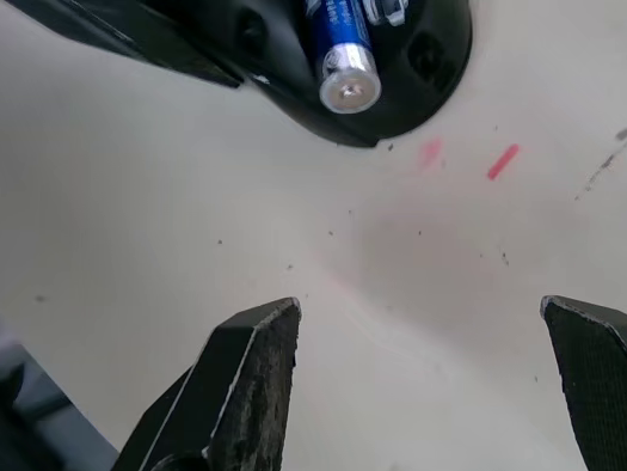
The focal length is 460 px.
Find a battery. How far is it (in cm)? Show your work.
Position in the image: (349, 83)
Edges: (316, 59), (372, 50)
Apparent size = √((372 − 316)² + (59 − 50)²) = 57 px
True size ≈ 1.4 cm
Depth = focal length × true size ÷ apparent size = 460 × 1.4 ÷ 57 = 11.3 cm
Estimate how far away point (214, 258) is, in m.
0.145
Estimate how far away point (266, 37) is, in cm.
11.0
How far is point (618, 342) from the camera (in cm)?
7.2
